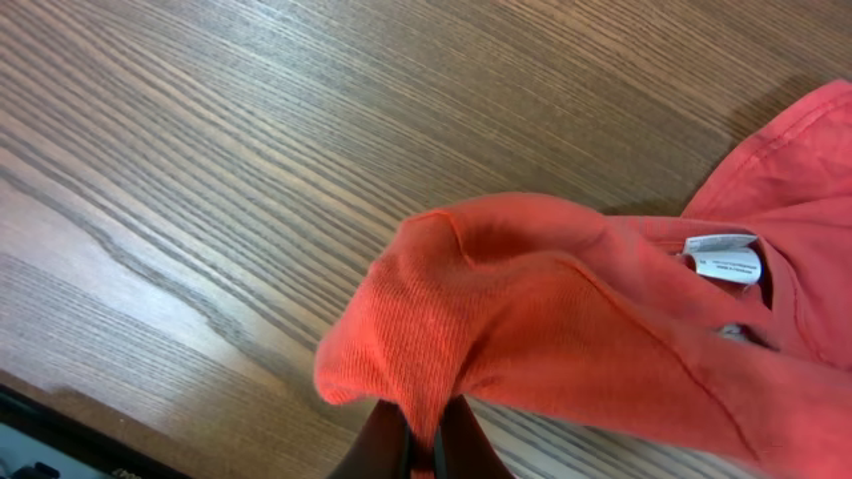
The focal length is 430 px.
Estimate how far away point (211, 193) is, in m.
0.258
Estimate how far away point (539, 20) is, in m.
0.241
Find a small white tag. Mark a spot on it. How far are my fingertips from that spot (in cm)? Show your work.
Where the fingertips would meet: pixel (422, 393), depth ≈ 9.5 cm
Small white tag: pixel (732, 265), depth ≈ 22.5 cm
Ahead = object depth − fingertip depth = 22.5 − 9.5 = 13.0 cm
Right of the fingertips ≈ 16.2 cm
Down from the fingertips ≈ -2.0 cm
Straight-line distance = √(ahead² + right² + down²) = √(13.0² + 16.2² + (-2.0)²) = 20.9 cm
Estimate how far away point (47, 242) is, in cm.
26.4
